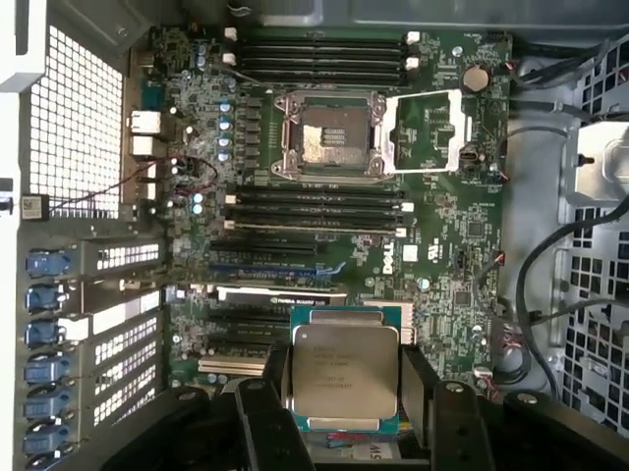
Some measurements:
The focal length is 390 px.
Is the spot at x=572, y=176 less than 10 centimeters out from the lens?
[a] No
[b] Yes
[a]

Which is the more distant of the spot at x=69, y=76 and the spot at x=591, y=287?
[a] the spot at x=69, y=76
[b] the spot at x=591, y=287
[b]

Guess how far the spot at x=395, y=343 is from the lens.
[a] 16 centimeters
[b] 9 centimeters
[a]

